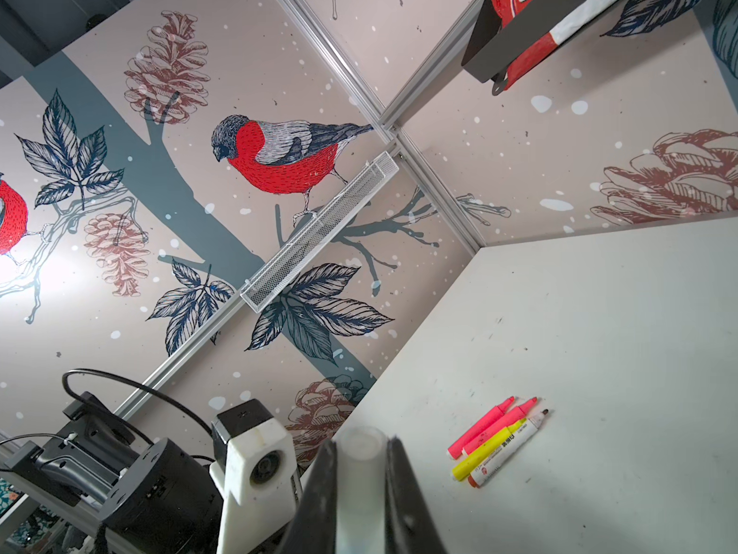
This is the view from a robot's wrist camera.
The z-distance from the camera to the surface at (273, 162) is 756 millimetres.
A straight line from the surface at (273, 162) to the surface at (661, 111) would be 708 millimetres long.
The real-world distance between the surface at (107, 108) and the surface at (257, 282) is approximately 461 millimetres.
